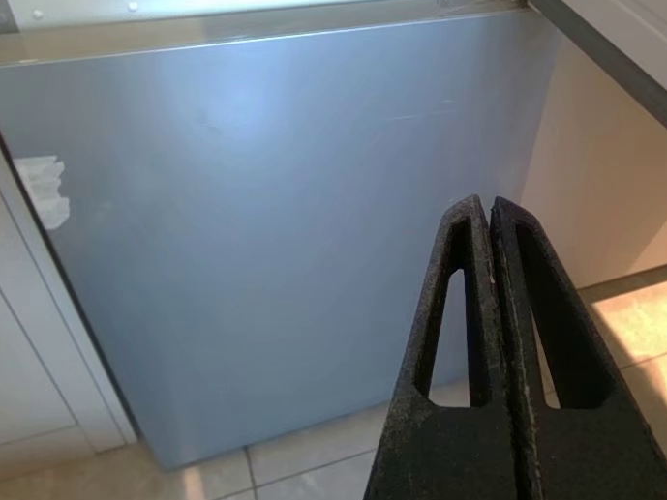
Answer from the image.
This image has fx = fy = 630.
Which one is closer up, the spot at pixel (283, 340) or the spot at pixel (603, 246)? the spot at pixel (283, 340)
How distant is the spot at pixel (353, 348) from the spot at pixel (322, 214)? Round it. 32 cm
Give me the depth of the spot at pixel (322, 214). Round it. 83 cm
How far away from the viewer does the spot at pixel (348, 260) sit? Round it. 90 cm
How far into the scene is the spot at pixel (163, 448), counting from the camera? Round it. 110 cm
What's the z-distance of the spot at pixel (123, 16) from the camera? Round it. 67 cm
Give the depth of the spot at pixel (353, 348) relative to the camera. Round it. 106 cm
